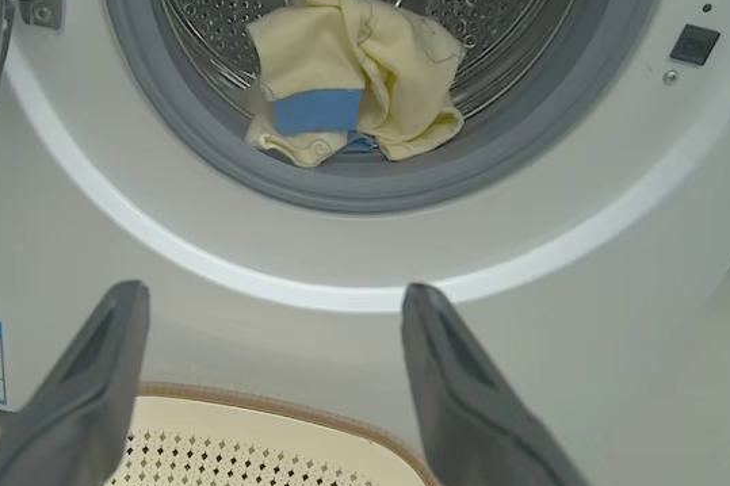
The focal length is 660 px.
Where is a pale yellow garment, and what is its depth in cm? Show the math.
Location: (335, 42)
Endpoints: (260, 72), (452, 74)
Apparent size = √((452 - 260)² + (74 - 72)²) = 192 px
Real size ≈ 14.4 cm
Depth = focal length × real size / apparent size = 660 × 14.4 / 192 = 49.5 cm
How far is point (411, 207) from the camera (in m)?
0.47
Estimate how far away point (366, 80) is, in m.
0.51
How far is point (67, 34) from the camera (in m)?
0.43
